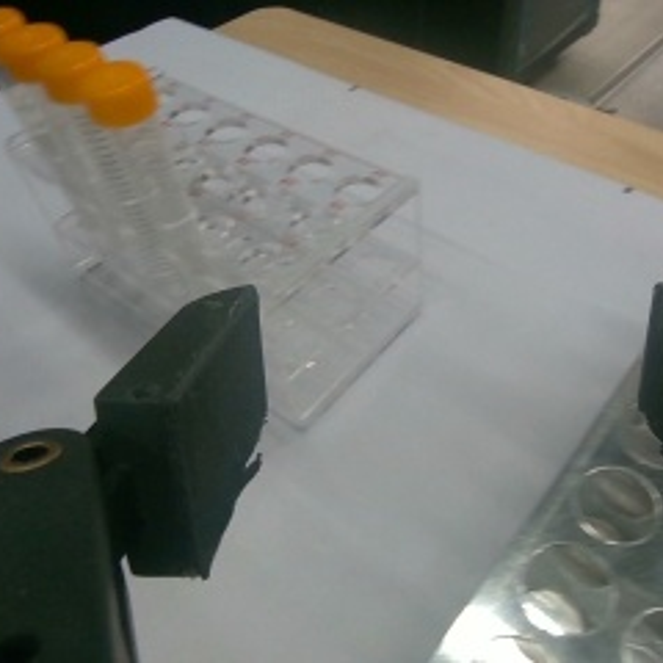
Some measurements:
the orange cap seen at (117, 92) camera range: 17.2 centimetres
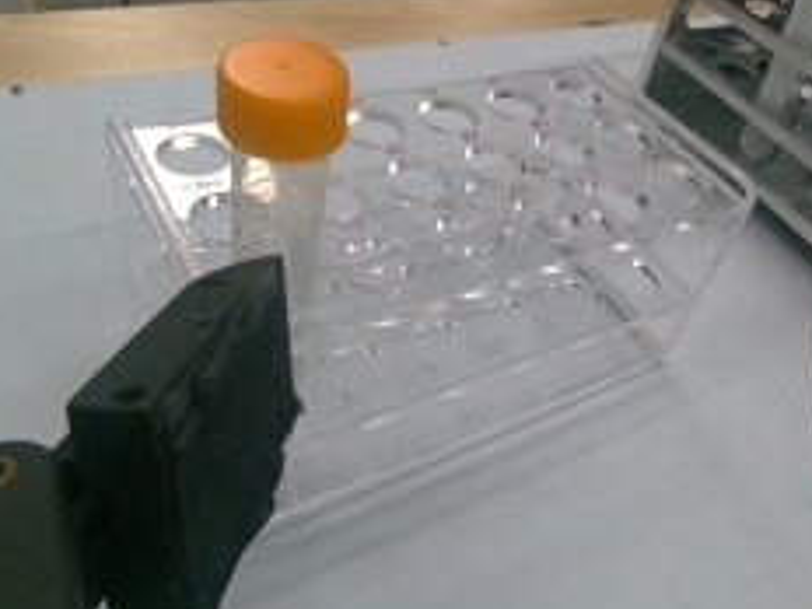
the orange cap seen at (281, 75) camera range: 11.7 centimetres
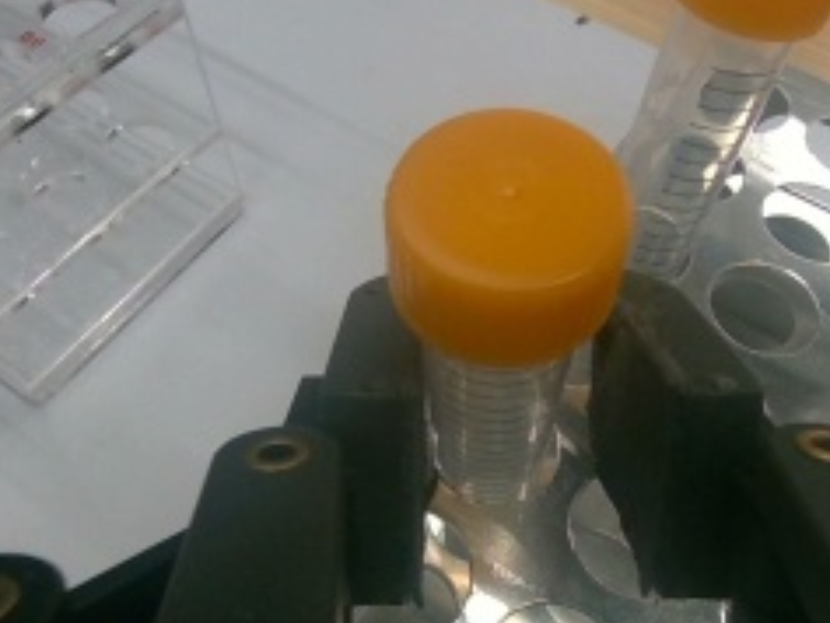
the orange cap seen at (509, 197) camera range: 5.6 centimetres
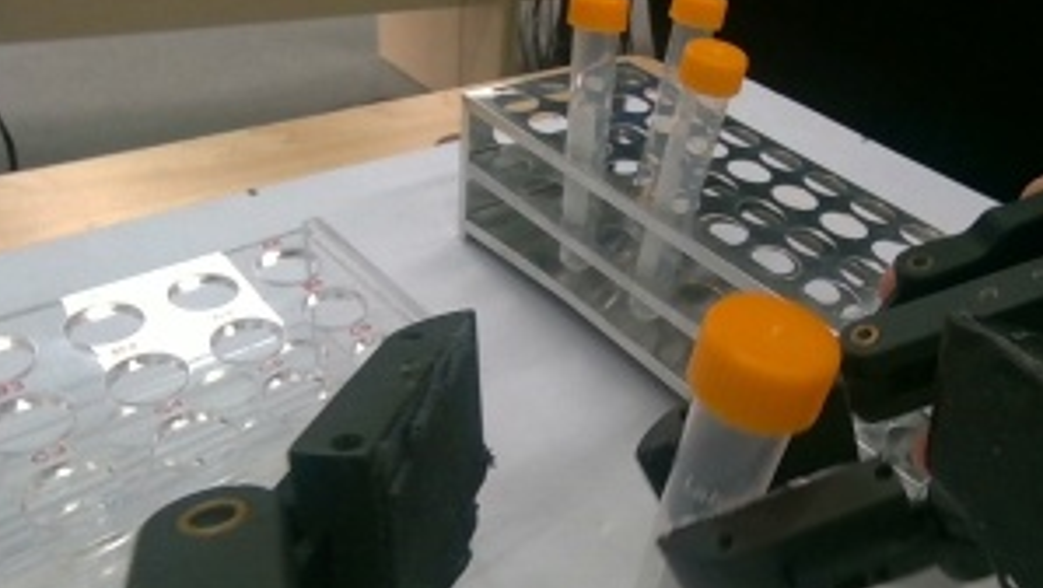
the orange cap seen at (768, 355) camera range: 10.5 centimetres
